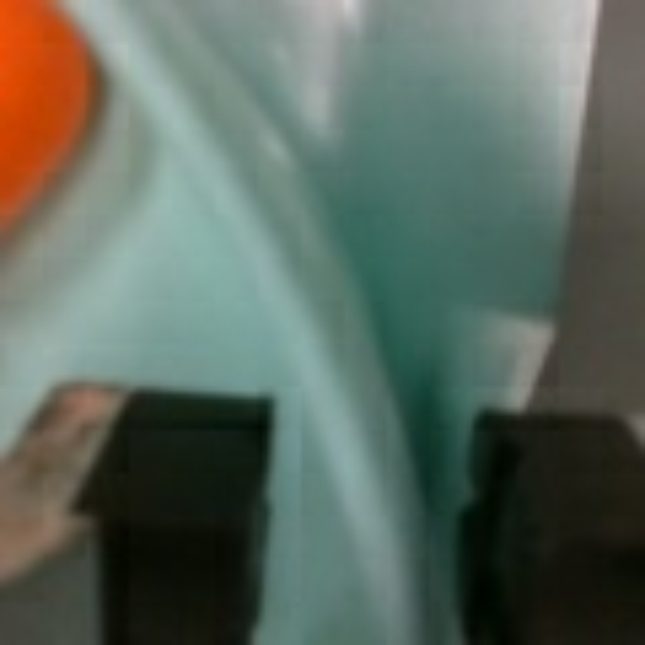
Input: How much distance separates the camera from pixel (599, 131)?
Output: I'd say 0.146m.
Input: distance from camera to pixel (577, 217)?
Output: Looks like 0.151m.
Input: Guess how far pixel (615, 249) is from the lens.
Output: Approximately 0.150m.
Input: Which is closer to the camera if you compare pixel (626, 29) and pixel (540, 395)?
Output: Pixel (626, 29) is closer to the camera.
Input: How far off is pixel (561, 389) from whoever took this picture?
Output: About 0.161m from the camera.
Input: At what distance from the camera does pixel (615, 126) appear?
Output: It's 0.145m away.
